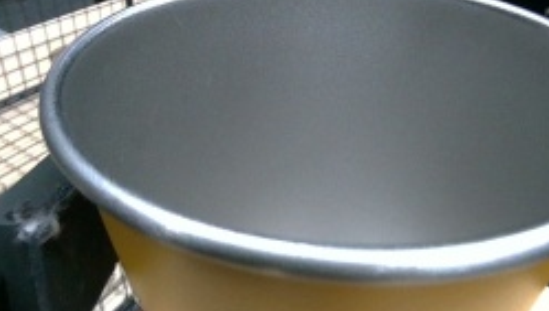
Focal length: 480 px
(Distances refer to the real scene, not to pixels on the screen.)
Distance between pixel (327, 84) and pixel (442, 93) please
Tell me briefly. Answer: The distance is about 2.3 centimeters.
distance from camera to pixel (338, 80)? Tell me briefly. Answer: I'd say 9.8 centimeters.
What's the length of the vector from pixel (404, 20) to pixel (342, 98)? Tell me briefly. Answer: That's roughly 2.0 centimeters.
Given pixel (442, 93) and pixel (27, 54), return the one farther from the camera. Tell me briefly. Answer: Pixel (27, 54) is further.
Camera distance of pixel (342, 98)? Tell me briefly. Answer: Depth: 9.9 centimeters.
